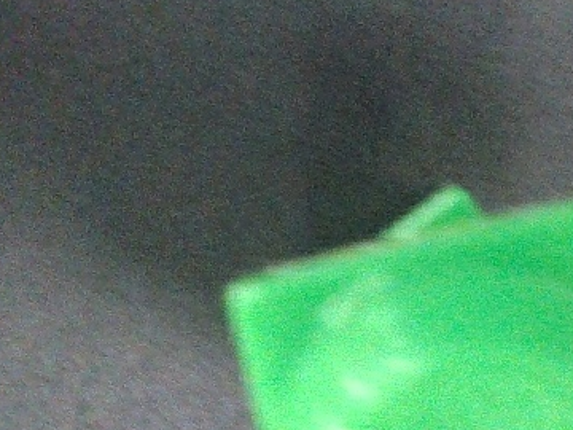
### Give me the range from the camera to point column 451, row 168.
186 mm

### From the camera, how far is point column 513, row 51?
184 mm

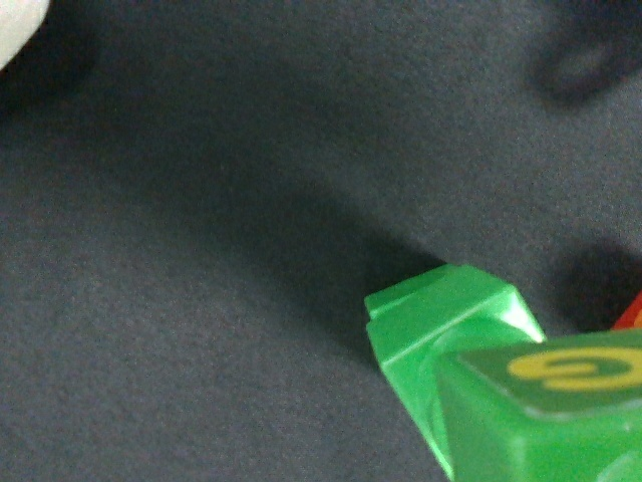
### Give me the range from the camera to point column 188, row 313.
204 mm

### From the camera, how far is point column 276, row 88?
203 mm

